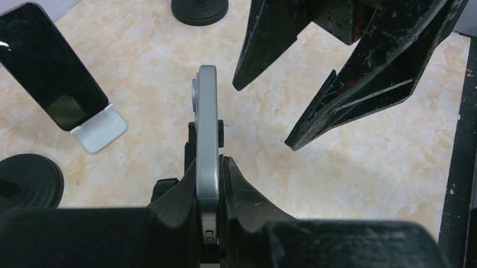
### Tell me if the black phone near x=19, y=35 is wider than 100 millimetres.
No.

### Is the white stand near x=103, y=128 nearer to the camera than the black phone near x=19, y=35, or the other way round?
black phone

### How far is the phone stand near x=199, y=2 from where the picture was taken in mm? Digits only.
521

